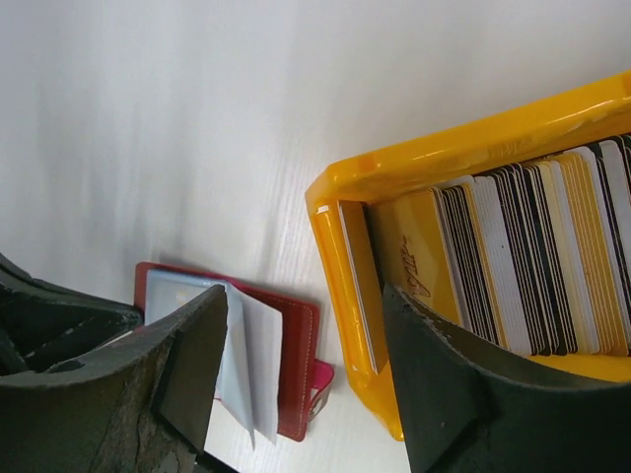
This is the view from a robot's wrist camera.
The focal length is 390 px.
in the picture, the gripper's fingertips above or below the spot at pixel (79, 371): Above.
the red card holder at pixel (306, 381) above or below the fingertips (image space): Below.
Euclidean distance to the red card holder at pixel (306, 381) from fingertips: 0.14 metres.
